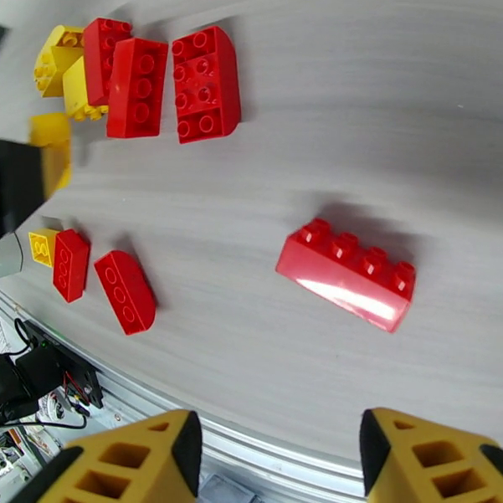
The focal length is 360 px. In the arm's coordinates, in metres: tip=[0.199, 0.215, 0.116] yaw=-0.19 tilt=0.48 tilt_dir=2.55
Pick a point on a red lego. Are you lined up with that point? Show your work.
Red lego: pixel (355, 277)
Spot straight below the gripper: (362, 316)
Error right in the picture ≈ -0.004 m
Error up in the picture ≈ 0.019 m
Picture right, in the arm's axes = (cos(yaw), sin(yaw)) = (cos(-0.19), sin(-0.19)) = (0.982, -0.189)
Picture up, in the arm's axes = (-sin(yaw), cos(yaw)) = (0.189, 0.982)
Move = error right · picture right + error up · picture up = -0.004 · (0.982, -0.189) + 0.019 · (0.189, 0.982) = (0.000, 0.019) m
Goal = tip + move = (0.199, 0.215) + (0.000, 0.019) = (0.199, 0.234) m
Length of the move = √(0.000² + 0.019²) = 0.019 m
Lined up (within 0.02 m)? 0.019 < 0.02, so yes
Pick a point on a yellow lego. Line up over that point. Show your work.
Yellow lego: pixel (43, 238)
Spot straight below the gripper: (362, 316)
Error right in the picture ≈ -0.310 m
Error up in the picture ≈ 0.002 m
Picture right, in the arm's axes = (cos(yaw), sin(yaw)) = (cos(-0.19), sin(-0.19)) = (0.982, -0.189)
Picture up, in the arm's axes = (-sin(yaw), cos(yaw)) = (0.189, 0.982)
Move = error right · picture right + error up · picture up = -0.310 · (0.982, -0.189) + 0.002 · (0.189, 0.982) = (-0.304, 0.061) m
Goal = tip + move = (0.199, 0.215) + (-0.304, 0.061) = (-0.105, 0.276) m
Length of the move = √((-0.304)² + 0.061²) = 0.310 m
Lined up already (within 0.02 m)? 0.310 ≥ 0.02, so no
